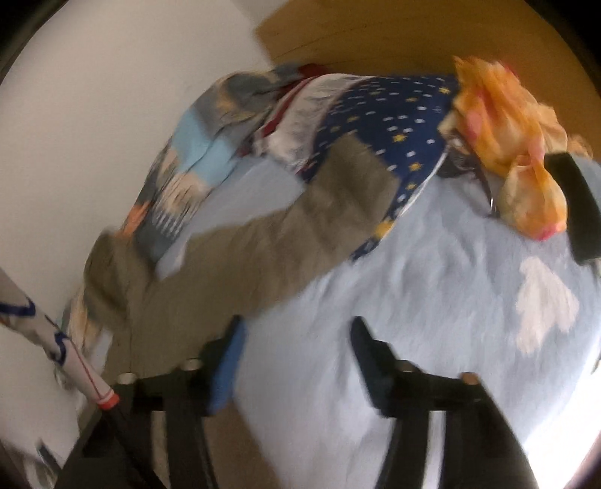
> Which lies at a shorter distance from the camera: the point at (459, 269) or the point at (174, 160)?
point at (459, 269)
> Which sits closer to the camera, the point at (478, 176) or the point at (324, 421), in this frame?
point at (324, 421)
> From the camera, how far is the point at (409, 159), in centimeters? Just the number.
27.0
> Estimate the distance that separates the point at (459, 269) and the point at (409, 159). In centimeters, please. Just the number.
16.1
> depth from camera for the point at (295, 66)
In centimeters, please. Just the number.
62.3
